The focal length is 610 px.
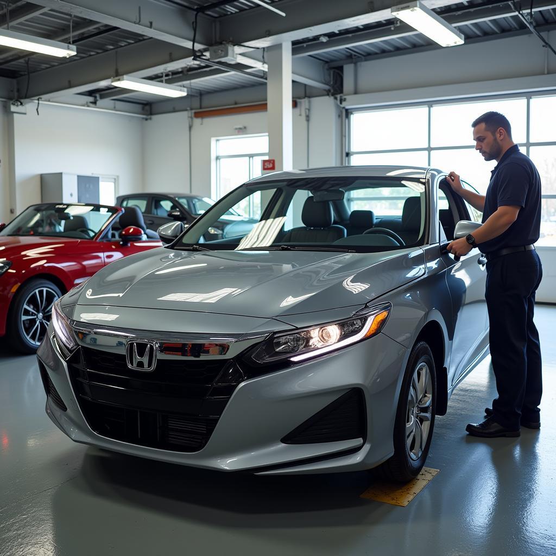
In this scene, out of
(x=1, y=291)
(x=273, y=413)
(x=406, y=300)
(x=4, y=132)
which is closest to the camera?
(x=273, y=413)

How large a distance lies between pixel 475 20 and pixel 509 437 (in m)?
7.24

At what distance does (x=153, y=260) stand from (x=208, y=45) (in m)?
7.00

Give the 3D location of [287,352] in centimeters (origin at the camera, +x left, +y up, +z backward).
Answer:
(-3, -25, -204)

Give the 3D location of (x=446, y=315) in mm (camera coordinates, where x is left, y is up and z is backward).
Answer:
(-762, -169, -2787)

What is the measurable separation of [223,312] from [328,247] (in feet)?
2.87

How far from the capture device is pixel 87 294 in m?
2.51

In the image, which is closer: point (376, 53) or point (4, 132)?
point (376, 53)

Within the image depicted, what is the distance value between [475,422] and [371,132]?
30.0 ft

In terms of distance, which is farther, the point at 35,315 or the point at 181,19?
the point at 181,19

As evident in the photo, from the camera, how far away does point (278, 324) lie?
80.7 inches

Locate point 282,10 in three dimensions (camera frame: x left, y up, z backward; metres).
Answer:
(-0.06, 3.55, -8.15)

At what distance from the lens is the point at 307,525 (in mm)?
2184

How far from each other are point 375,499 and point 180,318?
105cm

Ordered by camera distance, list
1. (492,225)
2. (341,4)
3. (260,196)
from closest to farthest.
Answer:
1. (492,225)
2. (260,196)
3. (341,4)

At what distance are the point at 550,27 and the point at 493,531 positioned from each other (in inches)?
367

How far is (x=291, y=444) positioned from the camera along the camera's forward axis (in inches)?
81.2

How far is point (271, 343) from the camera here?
6.65 ft

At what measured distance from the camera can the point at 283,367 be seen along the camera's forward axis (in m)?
2.02

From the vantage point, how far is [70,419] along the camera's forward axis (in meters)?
2.36

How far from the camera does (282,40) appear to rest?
8562 millimetres

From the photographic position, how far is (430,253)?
281 centimetres

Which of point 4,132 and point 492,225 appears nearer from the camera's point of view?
point 492,225
